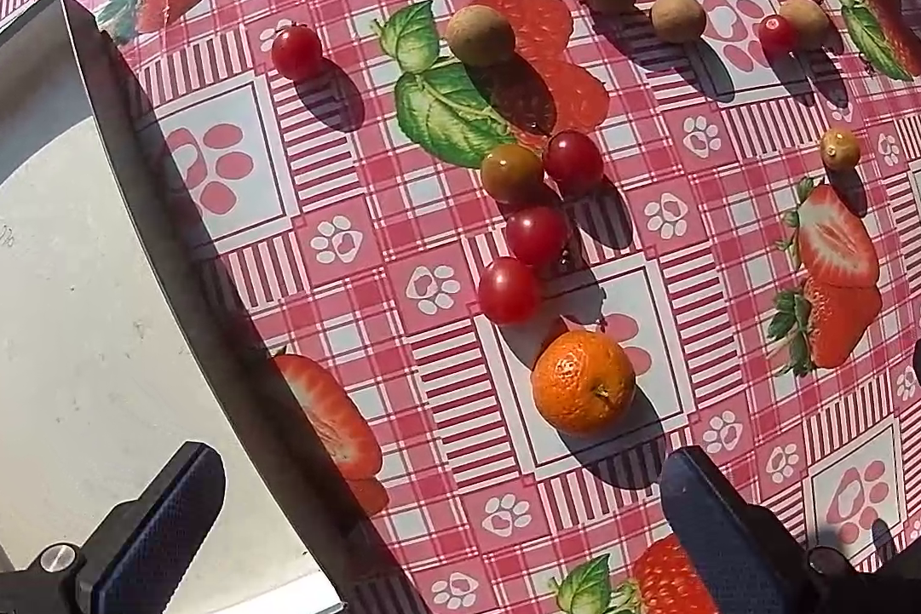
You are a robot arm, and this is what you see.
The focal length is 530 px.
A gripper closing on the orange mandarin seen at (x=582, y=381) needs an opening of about 3.6 centimeters.
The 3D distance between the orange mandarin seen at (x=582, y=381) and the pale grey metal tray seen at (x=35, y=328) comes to 23.5 centimeters.
